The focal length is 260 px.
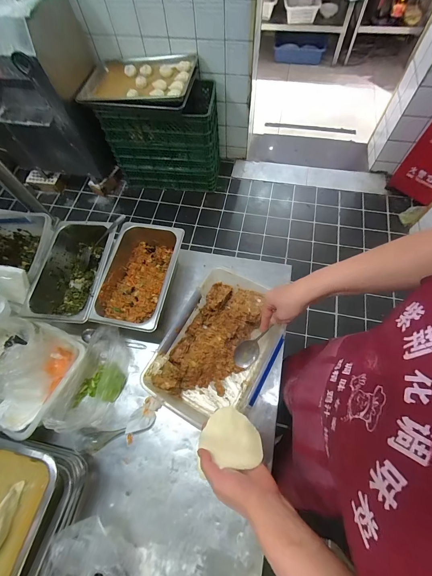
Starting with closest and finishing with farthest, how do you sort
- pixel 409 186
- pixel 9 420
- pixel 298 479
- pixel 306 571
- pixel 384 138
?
pixel 306 571, pixel 298 479, pixel 9 420, pixel 409 186, pixel 384 138

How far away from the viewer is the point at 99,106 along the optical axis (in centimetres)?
128.9

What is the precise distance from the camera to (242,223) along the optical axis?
1598 millimetres

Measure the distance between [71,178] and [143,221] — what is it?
0.56 metres

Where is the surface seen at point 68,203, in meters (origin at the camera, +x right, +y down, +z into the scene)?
(-0.987, -0.564, 1.764)

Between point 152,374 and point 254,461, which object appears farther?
point 152,374

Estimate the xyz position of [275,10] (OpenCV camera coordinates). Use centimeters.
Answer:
(45.4, -210.6, 200.0)

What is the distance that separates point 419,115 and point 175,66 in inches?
50.38

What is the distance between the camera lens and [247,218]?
1607 millimetres

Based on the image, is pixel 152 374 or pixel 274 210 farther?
pixel 274 210

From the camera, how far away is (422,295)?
0.25 m

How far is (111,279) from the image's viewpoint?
24.68 inches

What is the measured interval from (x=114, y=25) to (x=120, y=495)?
6.078 ft

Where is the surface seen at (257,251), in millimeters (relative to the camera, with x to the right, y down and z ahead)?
(238, -210, 1521)

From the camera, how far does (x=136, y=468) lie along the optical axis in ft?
1.72

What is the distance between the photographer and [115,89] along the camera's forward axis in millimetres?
1372

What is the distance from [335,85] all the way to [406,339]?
2.56m

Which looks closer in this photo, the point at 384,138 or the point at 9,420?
the point at 9,420

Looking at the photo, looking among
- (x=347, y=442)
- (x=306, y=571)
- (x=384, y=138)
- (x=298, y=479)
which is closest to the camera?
(x=347, y=442)

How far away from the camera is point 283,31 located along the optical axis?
2087 mm

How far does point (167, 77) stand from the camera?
4.419 ft

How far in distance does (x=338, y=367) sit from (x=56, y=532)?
49.8 cm

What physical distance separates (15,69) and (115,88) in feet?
1.43
